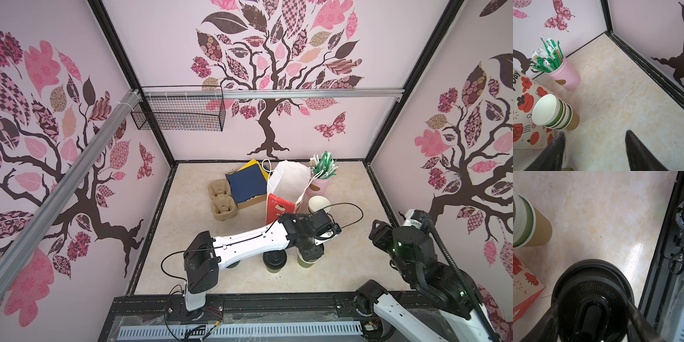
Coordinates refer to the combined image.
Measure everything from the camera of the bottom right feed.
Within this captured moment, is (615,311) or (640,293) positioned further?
(640,293)

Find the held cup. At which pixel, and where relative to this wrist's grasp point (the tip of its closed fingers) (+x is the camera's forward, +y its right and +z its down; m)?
(592, 275), offset (-0.010, 0.003, -0.032)

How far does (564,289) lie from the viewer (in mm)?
83

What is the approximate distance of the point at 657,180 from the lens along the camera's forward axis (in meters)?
0.23

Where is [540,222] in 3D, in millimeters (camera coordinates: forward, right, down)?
(165, -107, -58)

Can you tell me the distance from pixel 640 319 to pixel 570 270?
0.07 m

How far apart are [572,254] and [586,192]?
15.0cm

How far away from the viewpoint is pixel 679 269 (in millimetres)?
241

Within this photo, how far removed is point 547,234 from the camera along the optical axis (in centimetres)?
20.0

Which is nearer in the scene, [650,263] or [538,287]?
[538,287]

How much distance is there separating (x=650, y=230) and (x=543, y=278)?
0.948 feet

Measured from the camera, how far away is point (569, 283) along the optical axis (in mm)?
84

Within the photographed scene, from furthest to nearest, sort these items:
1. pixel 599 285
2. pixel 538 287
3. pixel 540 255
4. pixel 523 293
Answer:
pixel 540 255
pixel 538 287
pixel 523 293
pixel 599 285

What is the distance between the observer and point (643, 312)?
0.812ft

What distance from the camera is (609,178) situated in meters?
0.23

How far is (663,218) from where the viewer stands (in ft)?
0.78

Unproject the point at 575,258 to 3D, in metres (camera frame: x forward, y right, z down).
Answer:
(0.240, -0.058, 0.004)

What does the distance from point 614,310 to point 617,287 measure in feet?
0.06
